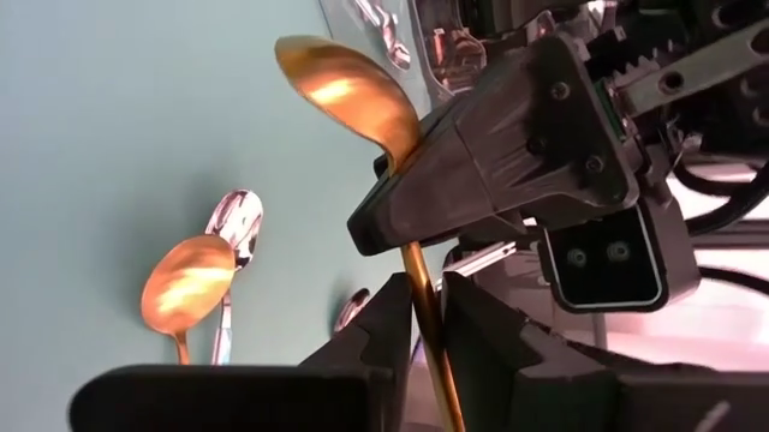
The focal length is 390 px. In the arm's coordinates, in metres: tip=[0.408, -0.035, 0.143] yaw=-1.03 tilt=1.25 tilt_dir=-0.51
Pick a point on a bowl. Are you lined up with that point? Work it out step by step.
Bowl: at (343, 84)
Spot straight below the gripper: (96, 285)
Error right in the image: about -0.031 m (as if seen from straight overhead; perspective puts the point's pixel right of the landing spot)
Error up in the image: about 0.048 m
Image right, in the arm's axes = (cos(yaw), sin(yaw)) = (cos(-1.03), sin(-1.03)) = (0.515, -0.857)
Image up, in the arm's axes = (-sin(yaw), cos(yaw)) = (0.857, 0.515)
Move = error right * image right + error up * image up = -0.031 * (0.515, -0.857) + 0.048 * (0.857, 0.515) = (0.025, 0.051) m
Target = tip + move = (0.408, -0.035) + (0.025, 0.051) = (0.433, 0.016) m
Distance to move = sqrt(0.025^2 + 0.051^2) = 0.057 m
Lined up (within 0.02 m)? 0.057 >= 0.02, so no
